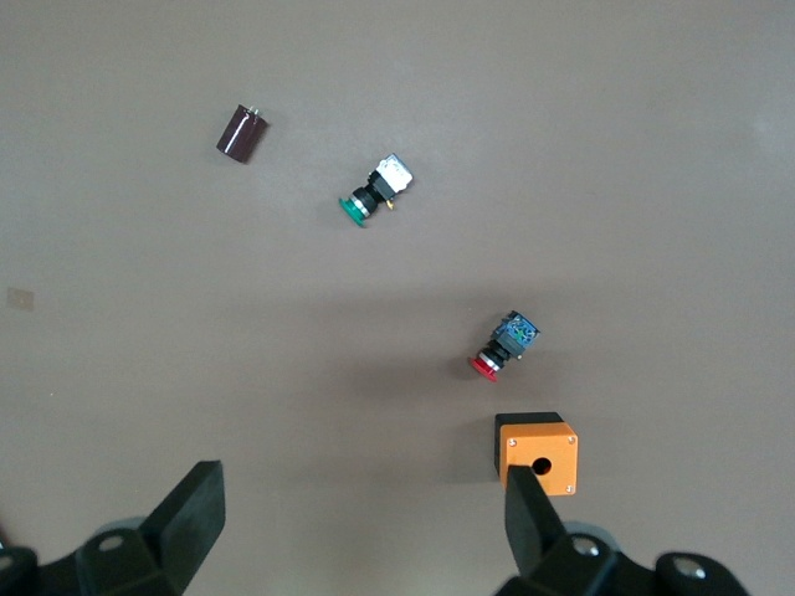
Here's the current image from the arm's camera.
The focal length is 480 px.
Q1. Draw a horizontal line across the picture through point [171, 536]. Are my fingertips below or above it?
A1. Above.

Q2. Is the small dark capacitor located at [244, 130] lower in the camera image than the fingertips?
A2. No.

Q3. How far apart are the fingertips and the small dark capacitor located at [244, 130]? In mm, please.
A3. 427 millimetres.

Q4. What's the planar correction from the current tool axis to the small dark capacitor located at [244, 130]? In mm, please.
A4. 146 millimetres left / 193 millimetres up.

